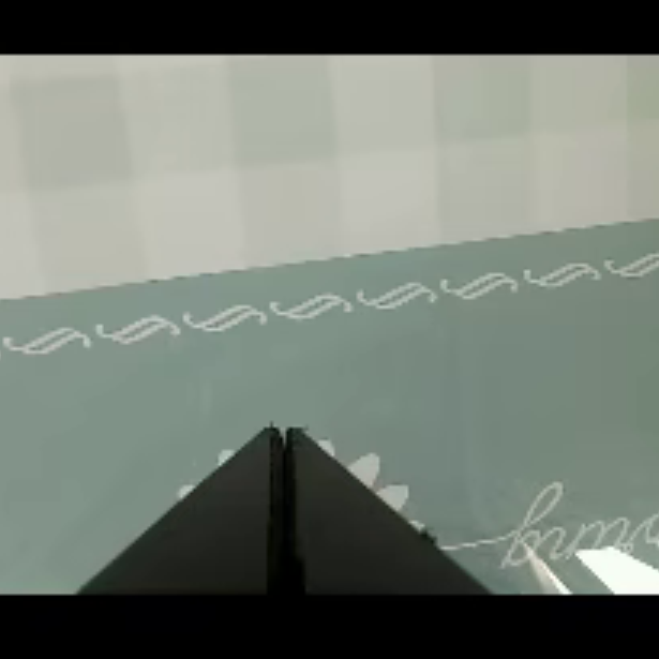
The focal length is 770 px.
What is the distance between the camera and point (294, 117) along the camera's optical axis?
0.995 ft

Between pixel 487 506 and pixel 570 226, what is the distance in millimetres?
128

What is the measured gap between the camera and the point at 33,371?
30.7cm

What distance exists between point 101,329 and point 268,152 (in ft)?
0.320

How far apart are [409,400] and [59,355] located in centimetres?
14.7

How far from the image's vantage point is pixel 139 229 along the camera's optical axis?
0.302 metres

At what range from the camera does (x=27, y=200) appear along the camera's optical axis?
0.293 metres

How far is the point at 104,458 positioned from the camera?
0.318 meters

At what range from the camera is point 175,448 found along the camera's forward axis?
0.322 metres

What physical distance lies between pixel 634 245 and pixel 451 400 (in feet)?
0.336

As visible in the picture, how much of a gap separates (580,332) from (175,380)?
0.575 ft

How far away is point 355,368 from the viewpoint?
0.327 meters

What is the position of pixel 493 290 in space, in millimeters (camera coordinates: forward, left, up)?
(331, -69, 16)

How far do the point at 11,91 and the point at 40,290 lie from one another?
2.99 inches

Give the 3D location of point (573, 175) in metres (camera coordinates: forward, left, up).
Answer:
(0.326, -0.101, 0.064)

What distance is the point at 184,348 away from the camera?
314 mm

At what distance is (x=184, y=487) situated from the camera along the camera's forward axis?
325 mm

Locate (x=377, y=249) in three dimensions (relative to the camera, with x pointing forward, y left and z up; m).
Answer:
(0.319, -0.020, 0.033)
